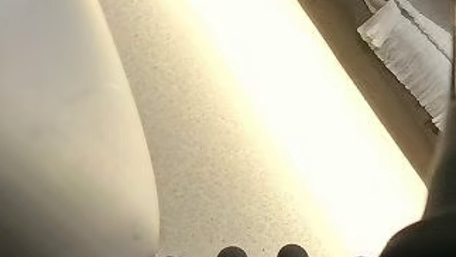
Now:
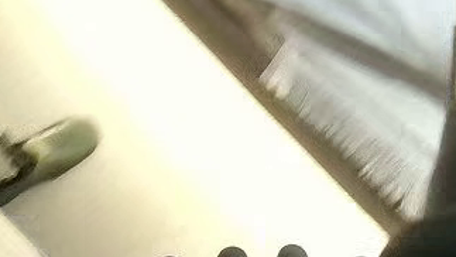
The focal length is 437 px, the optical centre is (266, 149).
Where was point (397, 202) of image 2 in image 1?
out of view
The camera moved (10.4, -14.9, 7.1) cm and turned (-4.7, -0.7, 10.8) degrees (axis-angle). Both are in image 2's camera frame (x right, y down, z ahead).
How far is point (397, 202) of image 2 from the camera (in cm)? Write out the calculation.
In image 1: out of view, so can't triangulate
Depth ≈ 50.0 cm
